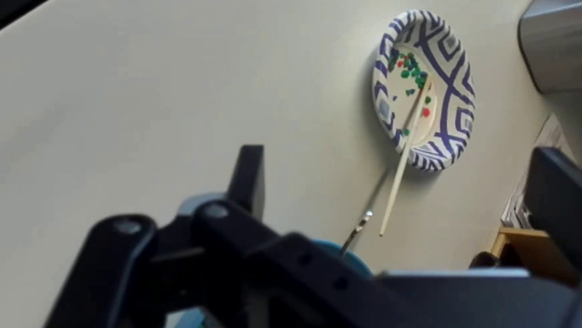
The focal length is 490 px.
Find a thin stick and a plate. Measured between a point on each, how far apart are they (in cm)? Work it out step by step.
Thin stick: at (416, 110), depth ~ 48.1 cm
Plate: at (422, 57), depth ~ 49.6 cm
Difference in the image plane ~ 5.5 cm
Depth difference = 49.6 - 48.1 = 1.5 cm
Total distance = sqrt(difference in the image plane**2 + depth difference**2) = sqrt(5.5**2 + 1.5**2) = 5.7 cm
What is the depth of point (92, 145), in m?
0.287
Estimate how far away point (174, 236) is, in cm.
11.6
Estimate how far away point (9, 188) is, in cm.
25.8
